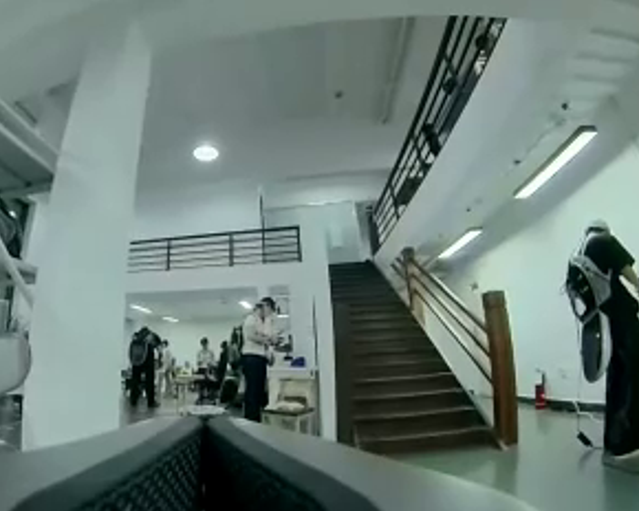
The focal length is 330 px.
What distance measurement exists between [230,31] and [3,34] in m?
1.357

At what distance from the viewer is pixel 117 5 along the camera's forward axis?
4.090 feet

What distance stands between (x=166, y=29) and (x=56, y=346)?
148.3 centimetres

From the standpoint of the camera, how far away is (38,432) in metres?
0.667

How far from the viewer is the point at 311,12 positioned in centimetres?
138.9

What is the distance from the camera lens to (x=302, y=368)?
9.510 ft

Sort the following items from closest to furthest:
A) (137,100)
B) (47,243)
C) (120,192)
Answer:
(47,243) < (120,192) < (137,100)

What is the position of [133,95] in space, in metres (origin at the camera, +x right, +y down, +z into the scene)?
(-0.766, -0.714, 1.203)

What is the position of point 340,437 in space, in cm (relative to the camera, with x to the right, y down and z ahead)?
(22.1, 139.7, 247.7)

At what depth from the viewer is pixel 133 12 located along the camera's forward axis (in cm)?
123.5

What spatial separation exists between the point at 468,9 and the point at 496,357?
247.6 cm

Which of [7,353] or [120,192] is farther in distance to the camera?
[120,192]

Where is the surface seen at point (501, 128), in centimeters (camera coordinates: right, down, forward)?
(153.2, -100.5, 267.7)

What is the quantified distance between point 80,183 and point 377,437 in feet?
9.090

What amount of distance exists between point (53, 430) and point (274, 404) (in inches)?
86.25

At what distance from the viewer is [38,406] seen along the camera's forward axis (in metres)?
0.690

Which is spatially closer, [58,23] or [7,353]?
[7,353]

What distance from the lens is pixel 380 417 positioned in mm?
2735

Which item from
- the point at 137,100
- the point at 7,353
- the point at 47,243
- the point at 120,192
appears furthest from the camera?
the point at 137,100

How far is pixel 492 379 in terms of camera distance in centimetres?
277.8

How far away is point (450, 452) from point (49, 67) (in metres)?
3.731

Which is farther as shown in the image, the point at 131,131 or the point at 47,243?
the point at 131,131

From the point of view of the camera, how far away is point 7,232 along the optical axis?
0.778 meters
